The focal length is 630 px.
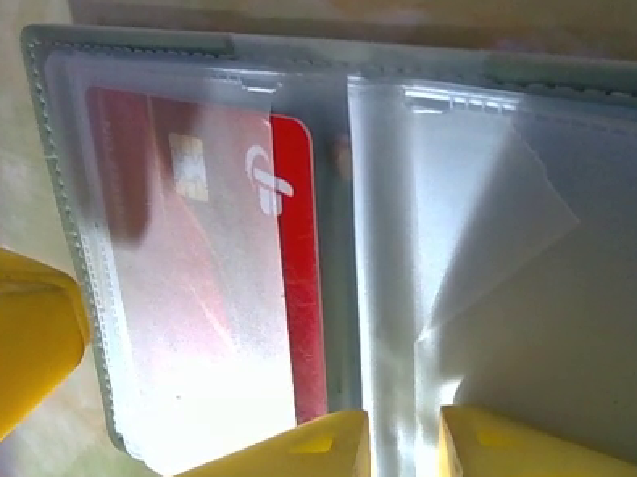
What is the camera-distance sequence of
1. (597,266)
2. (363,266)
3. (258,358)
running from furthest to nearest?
(258,358), (363,266), (597,266)

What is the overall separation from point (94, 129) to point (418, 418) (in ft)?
0.257

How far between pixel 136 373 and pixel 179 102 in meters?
0.069

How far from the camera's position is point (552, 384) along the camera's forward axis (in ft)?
0.260

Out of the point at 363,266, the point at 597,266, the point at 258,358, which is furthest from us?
the point at 258,358

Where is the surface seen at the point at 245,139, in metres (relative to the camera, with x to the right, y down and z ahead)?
(-0.011, -0.015, 0.095)

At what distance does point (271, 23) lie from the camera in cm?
9.4

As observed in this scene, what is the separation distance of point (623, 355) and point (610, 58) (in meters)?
0.034

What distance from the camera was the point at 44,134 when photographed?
137 mm

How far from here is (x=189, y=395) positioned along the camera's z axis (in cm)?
13.4

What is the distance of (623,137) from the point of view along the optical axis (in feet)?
0.206

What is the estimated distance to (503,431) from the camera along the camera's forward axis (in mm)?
80

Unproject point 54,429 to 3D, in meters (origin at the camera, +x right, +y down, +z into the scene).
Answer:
(-0.086, 0.062, 0.221)

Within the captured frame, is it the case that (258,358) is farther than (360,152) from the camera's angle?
Yes

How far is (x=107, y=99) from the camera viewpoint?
115 millimetres

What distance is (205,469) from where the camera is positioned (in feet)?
0.251

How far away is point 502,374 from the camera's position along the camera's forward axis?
0.084 m

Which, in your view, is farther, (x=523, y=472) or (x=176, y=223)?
(x=176, y=223)

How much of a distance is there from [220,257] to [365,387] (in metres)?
0.033

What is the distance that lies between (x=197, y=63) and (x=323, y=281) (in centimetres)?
3.9

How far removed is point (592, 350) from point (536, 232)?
0.052ft

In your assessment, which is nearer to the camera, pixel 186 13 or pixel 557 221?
pixel 557 221

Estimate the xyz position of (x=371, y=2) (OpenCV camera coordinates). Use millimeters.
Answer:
(7, -31, 81)
